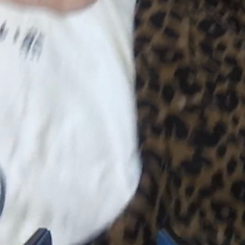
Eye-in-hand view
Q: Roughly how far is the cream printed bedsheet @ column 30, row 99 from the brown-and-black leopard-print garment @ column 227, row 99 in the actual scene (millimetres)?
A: 175 millimeters.
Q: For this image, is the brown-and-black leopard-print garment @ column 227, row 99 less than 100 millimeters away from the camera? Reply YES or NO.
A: NO.
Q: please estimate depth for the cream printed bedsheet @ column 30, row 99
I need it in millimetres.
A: 232 millimeters.
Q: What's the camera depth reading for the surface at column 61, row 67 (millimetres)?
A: 250 millimeters.
